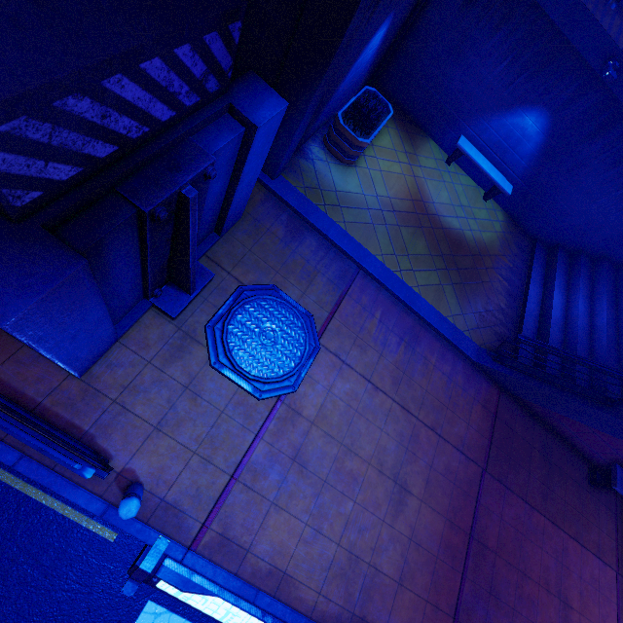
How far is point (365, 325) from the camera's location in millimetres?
6988

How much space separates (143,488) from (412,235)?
8.04 m

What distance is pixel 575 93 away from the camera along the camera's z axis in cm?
820

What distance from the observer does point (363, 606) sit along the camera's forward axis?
5.12 m

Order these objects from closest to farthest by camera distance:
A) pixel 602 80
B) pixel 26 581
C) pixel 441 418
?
pixel 26 581 → pixel 441 418 → pixel 602 80

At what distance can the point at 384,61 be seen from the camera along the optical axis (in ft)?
30.9

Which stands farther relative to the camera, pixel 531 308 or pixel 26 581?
pixel 531 308

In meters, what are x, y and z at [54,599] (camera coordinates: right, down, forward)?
(-3.16, 3.53, 3.82)

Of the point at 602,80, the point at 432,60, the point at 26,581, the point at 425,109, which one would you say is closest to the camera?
the point at 26,581

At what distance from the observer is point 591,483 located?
8562mm

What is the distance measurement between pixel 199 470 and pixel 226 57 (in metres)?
5.35

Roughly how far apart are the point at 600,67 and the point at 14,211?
39.0 feet

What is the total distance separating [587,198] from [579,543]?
9738 mm

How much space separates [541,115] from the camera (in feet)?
29.0

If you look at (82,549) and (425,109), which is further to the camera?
(425,109)

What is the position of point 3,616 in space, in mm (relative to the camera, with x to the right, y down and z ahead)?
(-3570, 3536, 3609)

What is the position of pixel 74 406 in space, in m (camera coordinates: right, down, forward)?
(-3.30, 1.32, 4.34)

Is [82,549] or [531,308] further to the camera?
[531,308]

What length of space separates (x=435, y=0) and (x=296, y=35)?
6.32 meters

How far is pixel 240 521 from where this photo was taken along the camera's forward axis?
4.76 m

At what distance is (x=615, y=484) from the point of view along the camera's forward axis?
7.94 m

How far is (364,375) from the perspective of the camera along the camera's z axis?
6559 mm

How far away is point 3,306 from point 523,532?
9897 mm
